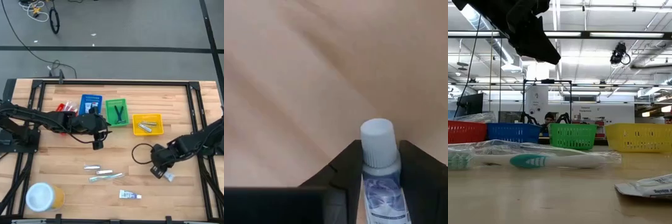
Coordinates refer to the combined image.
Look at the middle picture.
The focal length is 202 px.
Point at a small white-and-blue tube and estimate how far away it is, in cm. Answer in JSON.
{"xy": [383, 198], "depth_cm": 10.0}
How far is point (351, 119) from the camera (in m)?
0.115
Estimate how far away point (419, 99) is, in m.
0.102
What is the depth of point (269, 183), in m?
0.154
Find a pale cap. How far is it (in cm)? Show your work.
Location: (377, 140)
Endpoints: (375, 118), (383, 168)
Size in pixels = √((383 - 375)² + (168 - 118)²) = 51 px
True size ≈ 2.4 cm
Depth = focal length · true size / size in pixels = 202 · 2.4 / 51 = 9.5 cm
